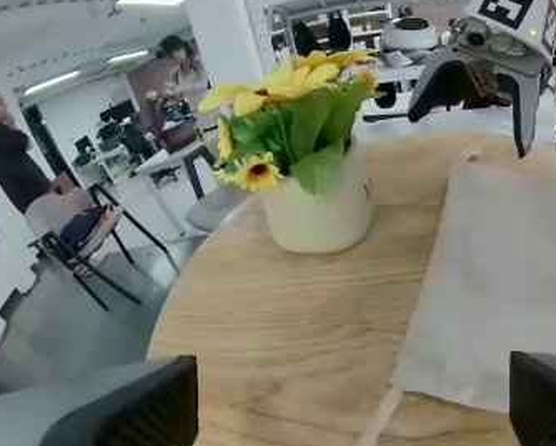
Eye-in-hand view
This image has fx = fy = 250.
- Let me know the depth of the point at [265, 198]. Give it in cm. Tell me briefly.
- The camera is 22.5cm from the point at [265, 198].
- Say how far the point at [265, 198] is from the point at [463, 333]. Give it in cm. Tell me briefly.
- ~18.4cm
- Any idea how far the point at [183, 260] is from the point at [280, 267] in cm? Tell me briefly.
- Looks like 165.3cm.
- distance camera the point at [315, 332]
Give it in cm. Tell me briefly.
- It's 17.2cm away.
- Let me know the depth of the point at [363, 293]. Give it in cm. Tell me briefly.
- 18.1cm or so.
